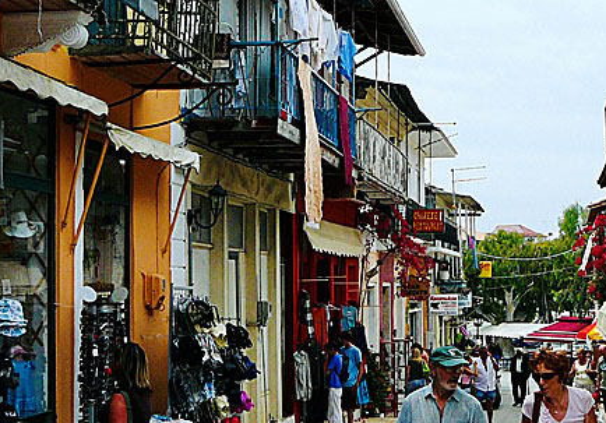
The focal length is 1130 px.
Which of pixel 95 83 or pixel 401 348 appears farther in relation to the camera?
pixel 401 348

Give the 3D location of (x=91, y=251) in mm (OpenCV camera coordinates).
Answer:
(-2159, 419, 11729)

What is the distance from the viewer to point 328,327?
22.6m

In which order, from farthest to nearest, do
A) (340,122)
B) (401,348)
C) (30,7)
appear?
(401,348), (340,122), (30,7)

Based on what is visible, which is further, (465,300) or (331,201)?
(465,300)

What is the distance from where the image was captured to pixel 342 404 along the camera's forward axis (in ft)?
66.0

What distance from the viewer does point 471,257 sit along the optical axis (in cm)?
6674

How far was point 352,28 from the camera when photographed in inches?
792

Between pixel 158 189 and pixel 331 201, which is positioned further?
pixel 331 201

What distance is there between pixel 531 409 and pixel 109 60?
19.3 feet

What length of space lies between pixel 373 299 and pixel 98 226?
777 inches

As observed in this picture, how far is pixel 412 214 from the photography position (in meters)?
34.6

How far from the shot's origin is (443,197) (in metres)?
60.4

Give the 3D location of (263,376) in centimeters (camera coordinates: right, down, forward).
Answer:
(-63, 260, 1784)

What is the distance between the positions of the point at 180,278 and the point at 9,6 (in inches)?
221

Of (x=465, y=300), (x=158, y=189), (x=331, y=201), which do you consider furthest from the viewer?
(x=465, y=300)

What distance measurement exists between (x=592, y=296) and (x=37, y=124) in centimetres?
2516

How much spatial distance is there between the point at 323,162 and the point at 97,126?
24.8 ft

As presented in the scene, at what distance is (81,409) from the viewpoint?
11140 millimetres

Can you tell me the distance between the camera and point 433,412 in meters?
6.95

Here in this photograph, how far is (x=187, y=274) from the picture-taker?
14.5m

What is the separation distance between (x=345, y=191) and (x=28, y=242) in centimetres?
1090

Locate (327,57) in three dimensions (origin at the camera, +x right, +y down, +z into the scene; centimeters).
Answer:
(37, -228, 1704)
